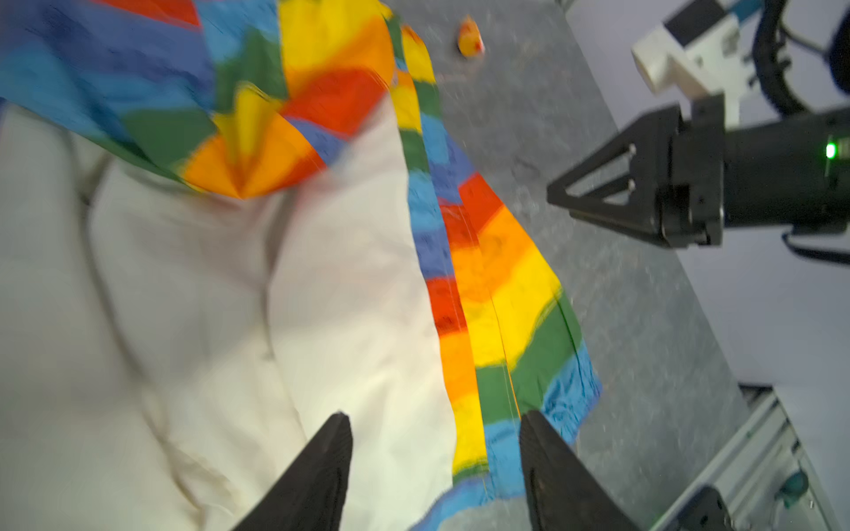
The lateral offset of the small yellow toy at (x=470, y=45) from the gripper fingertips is 6.2 centimetres to the right.
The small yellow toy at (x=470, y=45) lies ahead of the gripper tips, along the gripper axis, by 41.8 centimetres.
